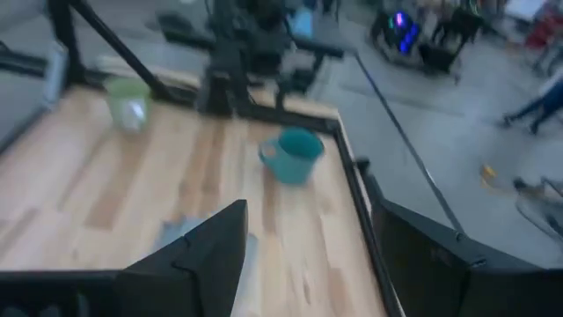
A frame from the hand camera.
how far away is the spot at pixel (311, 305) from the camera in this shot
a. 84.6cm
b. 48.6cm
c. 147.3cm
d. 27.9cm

b

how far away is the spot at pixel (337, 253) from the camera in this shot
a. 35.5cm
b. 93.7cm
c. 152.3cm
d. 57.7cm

d

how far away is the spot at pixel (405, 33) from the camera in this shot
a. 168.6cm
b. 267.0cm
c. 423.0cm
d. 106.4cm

c

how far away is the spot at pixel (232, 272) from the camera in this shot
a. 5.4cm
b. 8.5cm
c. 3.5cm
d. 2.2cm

b

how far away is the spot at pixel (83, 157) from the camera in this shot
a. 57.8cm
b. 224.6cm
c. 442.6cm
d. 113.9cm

a

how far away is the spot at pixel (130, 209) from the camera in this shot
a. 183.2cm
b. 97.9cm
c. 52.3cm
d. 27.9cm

c

